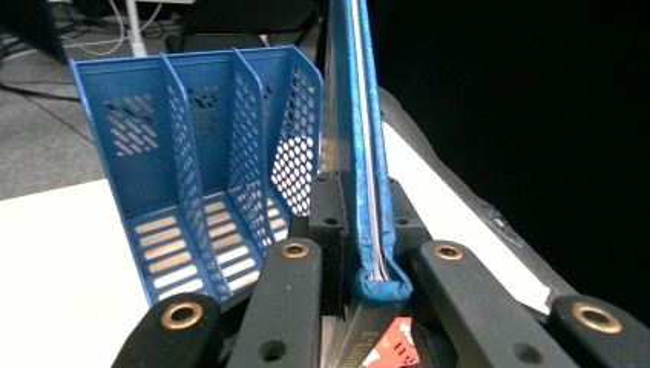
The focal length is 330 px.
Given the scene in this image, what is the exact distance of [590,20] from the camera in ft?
3.385

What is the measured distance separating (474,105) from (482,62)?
0.594 feet

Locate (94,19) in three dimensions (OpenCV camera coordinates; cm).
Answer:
(-137.1, -98.3, 196.3)

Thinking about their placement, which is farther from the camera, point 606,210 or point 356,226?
point 606,210

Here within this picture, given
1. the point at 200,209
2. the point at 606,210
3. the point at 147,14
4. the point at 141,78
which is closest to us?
the point at 141,78

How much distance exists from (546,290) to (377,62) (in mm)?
1561

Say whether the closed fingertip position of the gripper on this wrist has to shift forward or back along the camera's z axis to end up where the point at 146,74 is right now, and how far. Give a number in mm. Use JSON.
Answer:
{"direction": "forward", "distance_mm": 254}

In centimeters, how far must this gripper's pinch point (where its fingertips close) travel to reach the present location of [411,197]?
62.1

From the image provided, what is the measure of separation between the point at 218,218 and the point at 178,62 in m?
0.263

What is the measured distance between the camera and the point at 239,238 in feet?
1.776

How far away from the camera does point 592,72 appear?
1.068 meters

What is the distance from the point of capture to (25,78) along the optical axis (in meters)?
1.495

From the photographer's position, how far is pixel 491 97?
54.48 inches

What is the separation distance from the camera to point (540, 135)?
1.255 m

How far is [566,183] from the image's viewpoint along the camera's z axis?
122.2 centimetres

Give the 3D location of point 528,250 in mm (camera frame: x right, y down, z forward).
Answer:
(909, 297, 1477)

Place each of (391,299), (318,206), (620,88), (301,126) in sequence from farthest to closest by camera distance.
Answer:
(620,88)
(301,126)
(318,206)
(391,299)

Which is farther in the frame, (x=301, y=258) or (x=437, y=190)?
(x=437, y=190)

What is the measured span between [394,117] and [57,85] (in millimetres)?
1709

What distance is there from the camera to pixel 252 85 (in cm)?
38.5

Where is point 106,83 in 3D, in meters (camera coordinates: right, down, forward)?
(-0.229, -0.106, 0.347)

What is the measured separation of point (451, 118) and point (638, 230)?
81.1 centimetres

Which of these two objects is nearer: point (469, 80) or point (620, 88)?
point (620, 88)

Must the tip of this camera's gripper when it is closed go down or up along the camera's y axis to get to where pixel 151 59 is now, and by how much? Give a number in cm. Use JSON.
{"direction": "up", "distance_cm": 14.3}

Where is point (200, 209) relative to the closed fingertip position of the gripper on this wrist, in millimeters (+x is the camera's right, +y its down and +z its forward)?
(-164, 24, 298)

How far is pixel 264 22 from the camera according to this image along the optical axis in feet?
3.528
